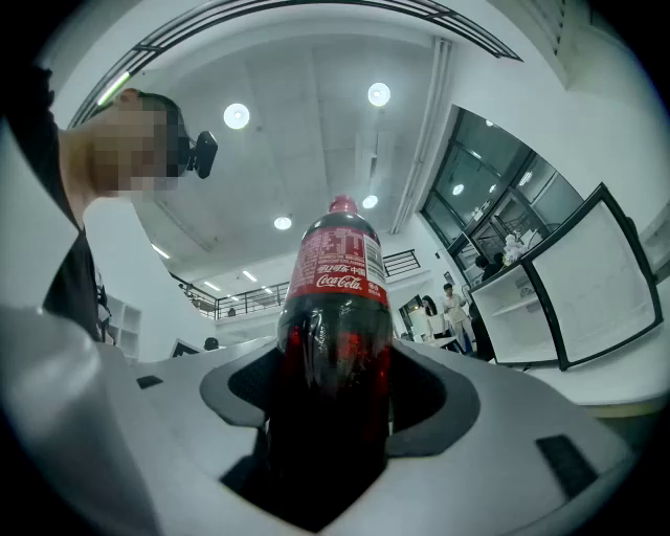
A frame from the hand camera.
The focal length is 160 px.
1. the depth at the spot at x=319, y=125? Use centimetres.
approximately 335.0 centimetres
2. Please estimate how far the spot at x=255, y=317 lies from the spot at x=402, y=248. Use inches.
approximately 242.9 inches
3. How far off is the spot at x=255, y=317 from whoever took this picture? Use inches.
approximately 203.0 inches
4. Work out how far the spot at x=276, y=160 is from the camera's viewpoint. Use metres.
approximately 3.845 metres
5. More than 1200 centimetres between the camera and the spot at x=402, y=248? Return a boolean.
false
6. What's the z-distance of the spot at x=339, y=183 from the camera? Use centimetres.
approximately 498.6 centimetres
